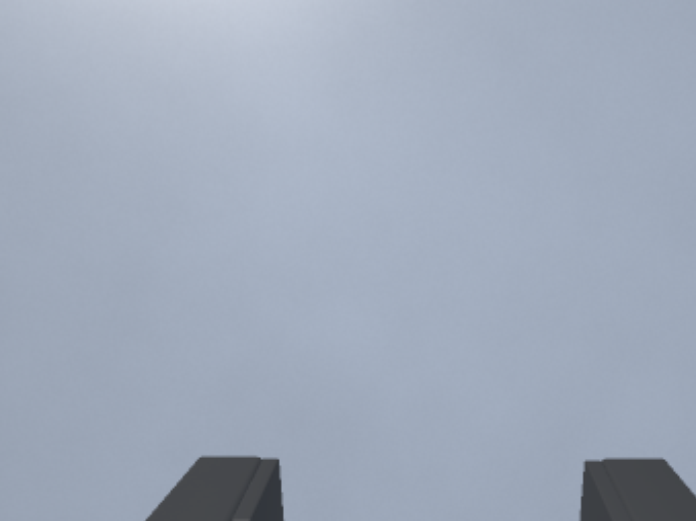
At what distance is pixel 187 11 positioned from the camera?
0.123 meters

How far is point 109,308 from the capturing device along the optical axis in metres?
0.127

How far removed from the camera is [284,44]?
12.1 centimetres

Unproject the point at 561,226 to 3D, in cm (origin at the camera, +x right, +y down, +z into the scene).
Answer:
(4.4, -0.7, 11.8)

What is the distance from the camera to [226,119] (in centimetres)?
12.3

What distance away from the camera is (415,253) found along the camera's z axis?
0.396 feet

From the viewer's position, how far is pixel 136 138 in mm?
125

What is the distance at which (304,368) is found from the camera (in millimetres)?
124

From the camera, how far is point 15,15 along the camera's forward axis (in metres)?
0.126

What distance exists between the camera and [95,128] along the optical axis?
0.411ft
